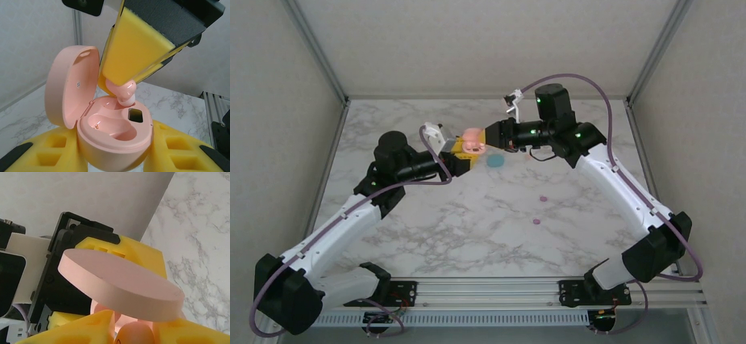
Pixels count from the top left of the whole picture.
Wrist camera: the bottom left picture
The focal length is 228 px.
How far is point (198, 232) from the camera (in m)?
0.540
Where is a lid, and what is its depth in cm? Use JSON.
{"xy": [122, 285], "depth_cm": 7.6}
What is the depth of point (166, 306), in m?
0.075
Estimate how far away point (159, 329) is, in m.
0.074
